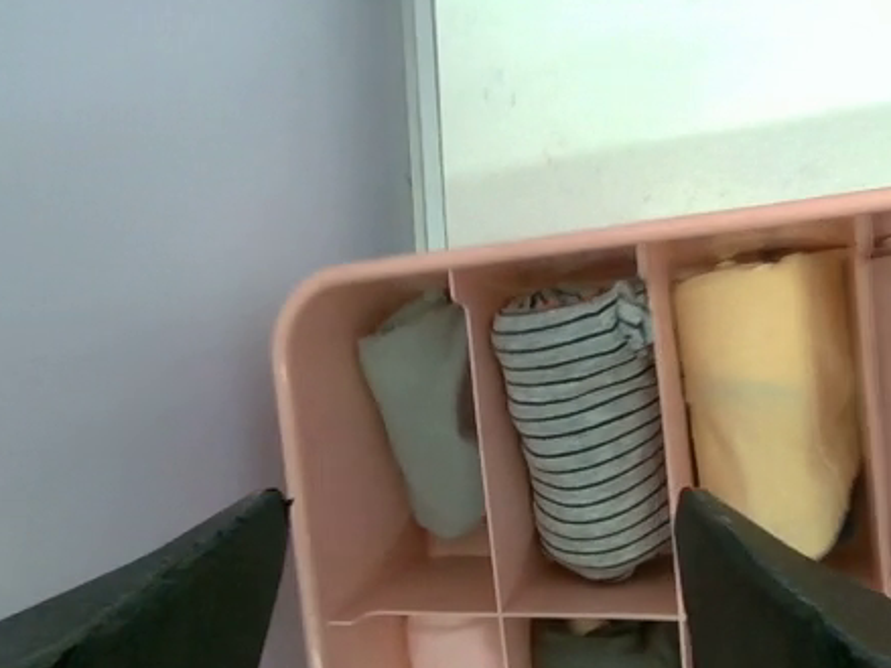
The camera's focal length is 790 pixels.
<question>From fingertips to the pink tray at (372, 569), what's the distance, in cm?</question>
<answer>Approximately 14.6 centimeters.</answer>
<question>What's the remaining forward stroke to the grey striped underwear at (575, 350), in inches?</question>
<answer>Around 3.3 inches forward.</answer>
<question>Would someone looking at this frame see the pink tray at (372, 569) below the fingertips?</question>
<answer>Yes.</answer>
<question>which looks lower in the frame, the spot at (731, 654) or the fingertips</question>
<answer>In the frame, the spot at (731, 654) appears lower than the fingertips.</answer>
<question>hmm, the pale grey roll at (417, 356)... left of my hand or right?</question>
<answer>It's left for the pale grey roll at (417, 356).</answer>
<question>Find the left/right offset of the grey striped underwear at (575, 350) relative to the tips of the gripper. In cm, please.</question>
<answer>Best guess: 2.3 centimeters right.</answer>
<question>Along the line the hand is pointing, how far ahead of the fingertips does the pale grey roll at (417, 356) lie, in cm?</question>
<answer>10.7 centimeters in the pointing direction.</answer>
